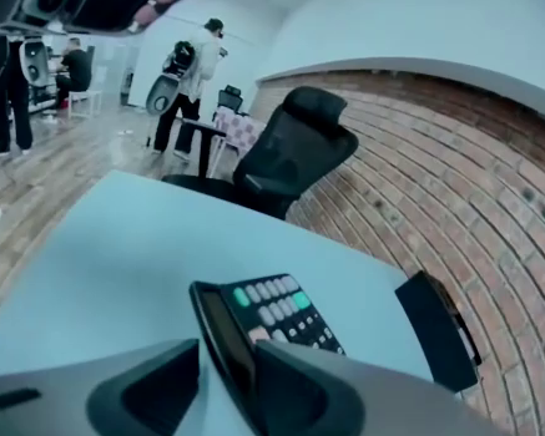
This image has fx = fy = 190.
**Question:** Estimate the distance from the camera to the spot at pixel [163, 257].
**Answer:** 15 cm

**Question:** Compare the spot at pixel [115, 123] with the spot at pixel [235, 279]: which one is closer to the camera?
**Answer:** the spot at pixel [235, 279]

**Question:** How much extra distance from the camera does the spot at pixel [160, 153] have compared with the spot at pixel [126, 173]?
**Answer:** 173 cm

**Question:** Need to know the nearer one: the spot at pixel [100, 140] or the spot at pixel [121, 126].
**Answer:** the spot at pixel [100, 140]

